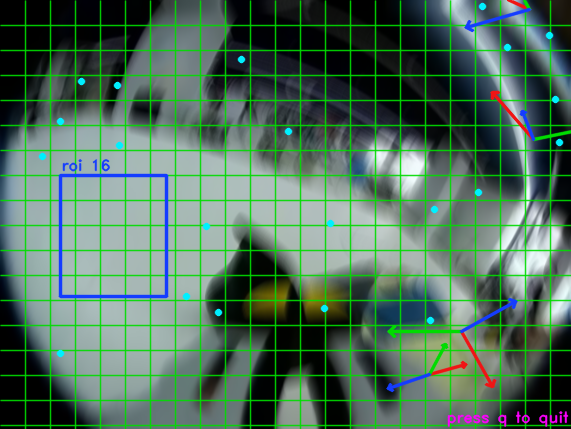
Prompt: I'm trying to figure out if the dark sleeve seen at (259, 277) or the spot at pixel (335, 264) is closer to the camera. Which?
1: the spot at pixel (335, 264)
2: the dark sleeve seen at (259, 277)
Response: 2: the dark sleeve seen at (259, 277)

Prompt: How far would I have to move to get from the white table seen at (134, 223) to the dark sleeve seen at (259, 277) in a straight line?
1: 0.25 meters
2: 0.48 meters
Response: 1: 0.25 meters

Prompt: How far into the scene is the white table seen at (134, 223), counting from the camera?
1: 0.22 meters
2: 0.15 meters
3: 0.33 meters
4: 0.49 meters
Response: 1: 0.22 meters

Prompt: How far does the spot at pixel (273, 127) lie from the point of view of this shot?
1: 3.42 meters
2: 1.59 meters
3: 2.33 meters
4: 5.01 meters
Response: 4: 5.01 meters

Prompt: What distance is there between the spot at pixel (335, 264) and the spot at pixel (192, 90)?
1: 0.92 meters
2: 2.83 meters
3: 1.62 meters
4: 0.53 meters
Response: 2: 2.83 meters

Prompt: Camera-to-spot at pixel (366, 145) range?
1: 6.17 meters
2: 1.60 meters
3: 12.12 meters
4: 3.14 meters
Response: 1: 6.17 meters

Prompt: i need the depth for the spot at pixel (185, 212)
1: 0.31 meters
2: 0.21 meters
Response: 1: 0.31 meters

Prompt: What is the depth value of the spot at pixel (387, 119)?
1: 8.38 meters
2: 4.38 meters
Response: 2: 4.38 meters

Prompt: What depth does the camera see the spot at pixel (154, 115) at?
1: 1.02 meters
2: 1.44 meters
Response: 2: 1.44 meters

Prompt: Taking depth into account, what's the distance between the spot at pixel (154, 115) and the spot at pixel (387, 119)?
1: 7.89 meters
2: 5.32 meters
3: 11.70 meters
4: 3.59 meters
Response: 2: 5.32 meters

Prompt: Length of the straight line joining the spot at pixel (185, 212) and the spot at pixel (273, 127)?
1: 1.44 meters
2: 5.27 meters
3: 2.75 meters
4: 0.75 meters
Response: 2: 5.27 meters

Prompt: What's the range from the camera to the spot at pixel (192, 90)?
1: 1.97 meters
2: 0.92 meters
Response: 1: 1.97 meters

